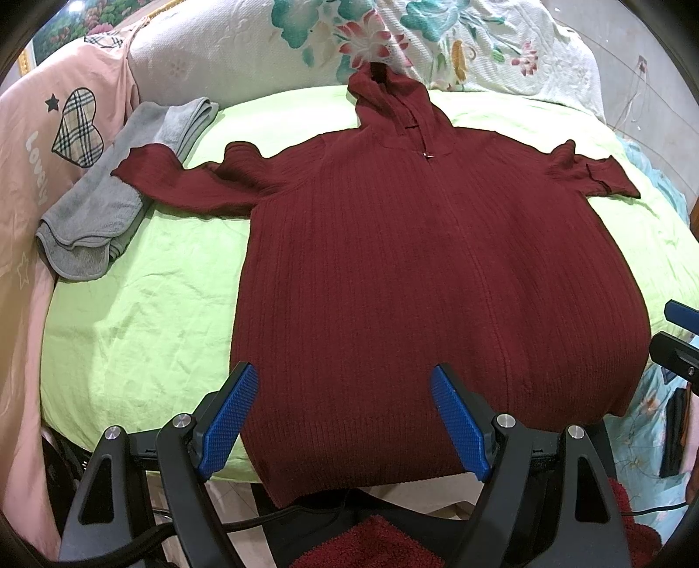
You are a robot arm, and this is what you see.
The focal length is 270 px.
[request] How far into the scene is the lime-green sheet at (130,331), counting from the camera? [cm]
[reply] Roughly 22.7 centimeters from the viewpoint.
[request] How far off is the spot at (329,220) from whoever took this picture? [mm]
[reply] Its depth is about 280 millimeters.
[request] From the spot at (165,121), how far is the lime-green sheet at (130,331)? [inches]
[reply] About 20.1 inches apart.
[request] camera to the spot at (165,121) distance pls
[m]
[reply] Roughly 0.423 meters.
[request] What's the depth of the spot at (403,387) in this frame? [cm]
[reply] It's about 18.2 centimeters away.
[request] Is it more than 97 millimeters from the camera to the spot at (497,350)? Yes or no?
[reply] Yes.
